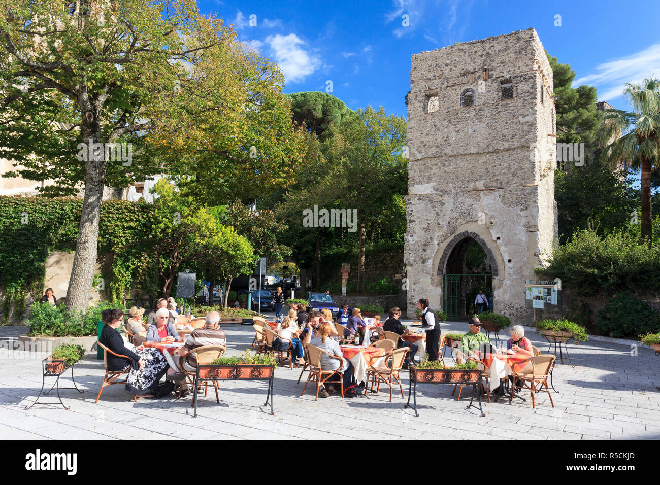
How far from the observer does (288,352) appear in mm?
10336

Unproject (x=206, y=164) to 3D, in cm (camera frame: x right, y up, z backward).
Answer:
(-383, 243, -1384)

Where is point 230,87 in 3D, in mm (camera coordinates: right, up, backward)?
(-2783, 4363, -12523)

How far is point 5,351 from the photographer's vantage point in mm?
10664

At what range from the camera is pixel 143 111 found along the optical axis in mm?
12555

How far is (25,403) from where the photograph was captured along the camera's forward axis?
6277 mm

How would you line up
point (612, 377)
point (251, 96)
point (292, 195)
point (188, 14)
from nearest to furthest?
point (612, 377)
point (188, 14)
point (251, 96)
point (292, 195)

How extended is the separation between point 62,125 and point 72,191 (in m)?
3.43

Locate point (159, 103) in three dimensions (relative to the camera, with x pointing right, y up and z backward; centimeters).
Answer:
(-435, 354, -1138)

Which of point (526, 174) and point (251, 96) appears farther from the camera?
point (526, 174)

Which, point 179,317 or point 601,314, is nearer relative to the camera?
point 179,317

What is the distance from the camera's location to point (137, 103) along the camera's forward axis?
12.7m

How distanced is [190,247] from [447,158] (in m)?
12.9

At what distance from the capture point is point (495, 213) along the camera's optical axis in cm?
2086

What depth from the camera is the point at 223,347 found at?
647 cm

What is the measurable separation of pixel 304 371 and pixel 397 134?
77.4 feet

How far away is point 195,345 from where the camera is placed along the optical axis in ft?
21.9

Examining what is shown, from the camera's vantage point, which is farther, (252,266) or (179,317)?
(252,266)

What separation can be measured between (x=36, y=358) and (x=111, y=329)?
4622mm

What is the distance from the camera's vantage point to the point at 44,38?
11.2 m

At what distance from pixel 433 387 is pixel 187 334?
4954 millimetres

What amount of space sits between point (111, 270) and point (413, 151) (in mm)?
15211

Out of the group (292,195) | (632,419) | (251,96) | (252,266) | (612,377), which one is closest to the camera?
(632,419)
